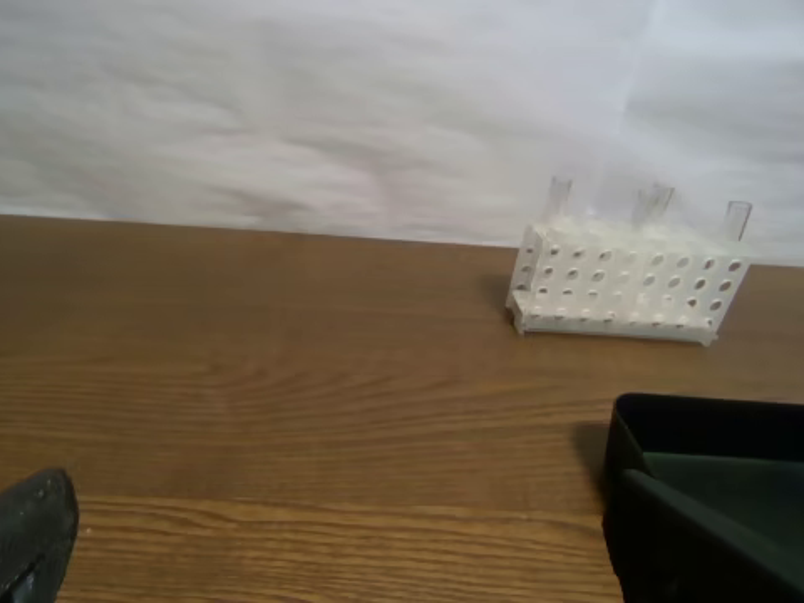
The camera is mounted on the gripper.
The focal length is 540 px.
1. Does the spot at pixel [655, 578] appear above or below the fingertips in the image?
below
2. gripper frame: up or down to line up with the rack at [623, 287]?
down
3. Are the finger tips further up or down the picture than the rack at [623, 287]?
down
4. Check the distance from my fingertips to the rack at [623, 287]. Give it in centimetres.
approximately 43.9 cm
